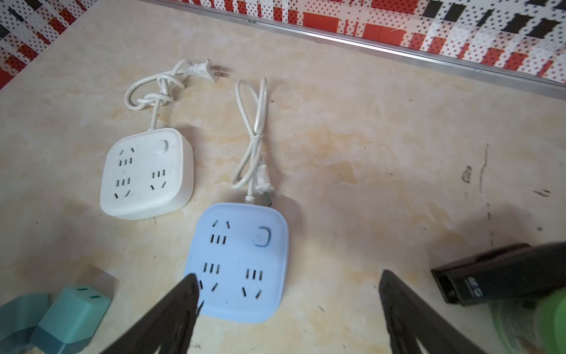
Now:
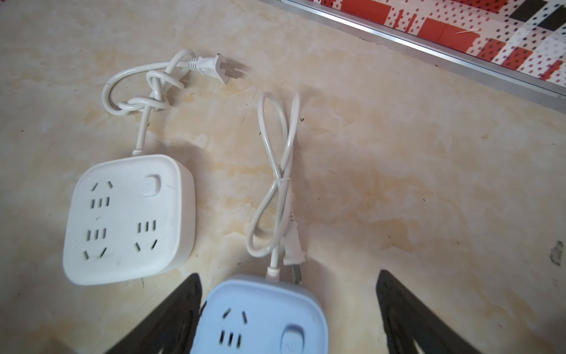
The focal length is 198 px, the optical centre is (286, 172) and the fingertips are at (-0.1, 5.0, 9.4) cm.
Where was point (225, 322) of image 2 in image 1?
[214, 229]
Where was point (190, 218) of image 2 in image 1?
[189, 169]
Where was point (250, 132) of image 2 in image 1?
[234, 113]
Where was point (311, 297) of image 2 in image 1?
[276, 211]
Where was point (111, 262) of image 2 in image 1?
[134, 198]
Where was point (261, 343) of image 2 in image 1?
[240, 239]
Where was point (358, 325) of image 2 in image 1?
[316, 236]
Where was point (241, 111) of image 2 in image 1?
[227, 99]
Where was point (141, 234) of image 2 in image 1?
[155, 179]
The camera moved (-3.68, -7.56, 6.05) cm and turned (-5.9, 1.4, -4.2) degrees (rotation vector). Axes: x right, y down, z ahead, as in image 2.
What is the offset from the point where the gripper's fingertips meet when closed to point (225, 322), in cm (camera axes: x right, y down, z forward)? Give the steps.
In image 1: (214, 229)
Lens distortion: small
With the camera's turn undone = (214, 229) rotated by (5.9, -1.4, 4.2) degrees = (207, 202)
Disparity in y = 202 - 322 = -120 px
Pixels from centre = 202 - 172 = 30 px
Depth = (focal length · move down - pixels from centre · move ahead) / disparity = (198 · (-7.56) - 30 · 6.05) / (-120) = (-1496.88 - 181.5) / (-120) = -1678.38 / (-120) = 14.0 cm
Right of the camera ≈ -4.3 cm
Down from the camera ≈ 10.0 cm
From the fingertips = (right, down, depth) - fingertips = (-4.3, 10.0, 14.0) - (-0.1, 5.0, 9.4) = (-4.2, 5.0, 4.6) cm
Between the fingers? no
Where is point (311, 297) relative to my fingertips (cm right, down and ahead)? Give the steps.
In image 1: (276, 211)
Lens distortion: small
With the camera's turn undone = (276, 211) rotated by (5.9, -1.4, 4.2) degrees = (269, 189)
Disparity in y = 189 - 297 = -108 px
Pixels from centre = 189 - 172 = 17 px
Depth = (focal length · move down - pixels from centre · move ahead) / disparity = (198 · (-7.56) - 17 · 6.05) / (-108) = (-1496.88 - 102.85) / (-108) = -1599.73 / (-108) = 14.8 cm
Right of the camera ≈ 1.8 cm
Down from the camera ≈ 8.8 cm
From the fingertips = (right, down, depth) - fingertips = (1.8, 8.8, 14.8) - (-0.1, 5.0, 9.4) = (1.9, 3.8, 5.4) cm
Between the fingers? no
